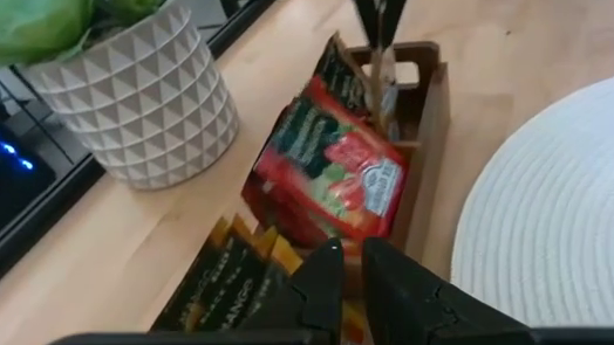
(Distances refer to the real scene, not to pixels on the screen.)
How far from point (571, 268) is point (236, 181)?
0.227m

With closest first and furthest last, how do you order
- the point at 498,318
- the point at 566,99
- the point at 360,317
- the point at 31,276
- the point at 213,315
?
the point at 498,318 → the point at 213,315 → the point at 360,317 → the point at 566,99 → the point at 31,276

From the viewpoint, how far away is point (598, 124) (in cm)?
23.6

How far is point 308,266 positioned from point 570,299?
0.502ft

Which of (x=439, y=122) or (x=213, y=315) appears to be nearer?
(x=213, y=315)

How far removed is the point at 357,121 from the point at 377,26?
48mm

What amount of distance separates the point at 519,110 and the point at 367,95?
11.8 cm

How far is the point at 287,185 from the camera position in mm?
164

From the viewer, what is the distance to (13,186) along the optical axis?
6.368ft

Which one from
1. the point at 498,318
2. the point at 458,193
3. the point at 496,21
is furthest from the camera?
the point at 496,21

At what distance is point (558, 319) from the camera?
0.165m

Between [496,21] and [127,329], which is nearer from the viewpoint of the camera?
[127,329]

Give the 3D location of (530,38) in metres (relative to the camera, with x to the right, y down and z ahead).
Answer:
(0.192, -0.116, 0.324)

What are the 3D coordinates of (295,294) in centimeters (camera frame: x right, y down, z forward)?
(-0.2, 2.2, 7.0)

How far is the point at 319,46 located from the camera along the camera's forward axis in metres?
0.428

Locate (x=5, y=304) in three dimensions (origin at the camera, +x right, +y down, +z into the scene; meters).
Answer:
(-0.224, 0.098, 0.280)

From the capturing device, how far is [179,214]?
11.68 inches

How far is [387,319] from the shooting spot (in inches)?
3.10

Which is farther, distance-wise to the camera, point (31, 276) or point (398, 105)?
point (31, 276)

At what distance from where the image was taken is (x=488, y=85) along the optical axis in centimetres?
29.6

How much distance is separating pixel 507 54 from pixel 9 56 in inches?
14.43

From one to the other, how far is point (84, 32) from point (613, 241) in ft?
1.080

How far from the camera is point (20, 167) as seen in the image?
1961 mm
